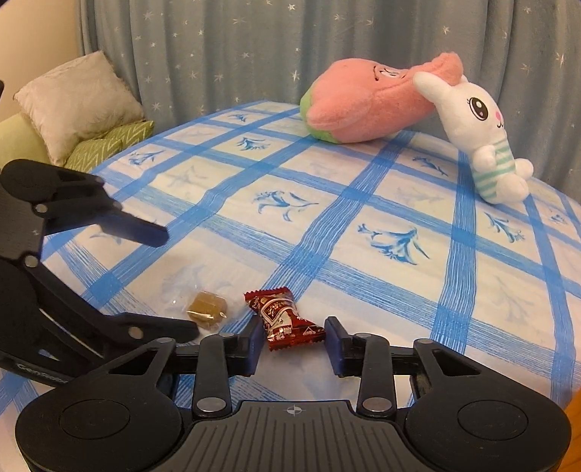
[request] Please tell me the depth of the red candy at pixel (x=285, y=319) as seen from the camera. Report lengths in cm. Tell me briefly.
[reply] From the viewpoint of this photo, the red candy at pixel (x=285, y=319) is 14.5 cm away.
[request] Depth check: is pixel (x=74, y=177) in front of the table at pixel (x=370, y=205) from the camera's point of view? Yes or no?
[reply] Yes
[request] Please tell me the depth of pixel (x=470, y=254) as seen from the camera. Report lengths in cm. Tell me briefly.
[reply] From where the picture was taken, pixel (x=470, y=254) is about 22.3 cm away.
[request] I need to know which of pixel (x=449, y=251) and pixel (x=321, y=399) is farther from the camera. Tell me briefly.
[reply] As for pixel (x=449, y=251) and pixel (x=321, y=399), the farther away is pixel (x=449, y=251).
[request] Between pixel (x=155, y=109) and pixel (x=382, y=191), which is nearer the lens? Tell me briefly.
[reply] Between pixel (x=382, y=191) and pixel (x=155, y=109), the one that comes first in depth is pixel (x=382, y=191).
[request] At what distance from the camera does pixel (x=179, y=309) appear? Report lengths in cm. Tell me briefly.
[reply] In camera coordinates, pixel (x=179, y=309) has a depth of 17.8 cm.
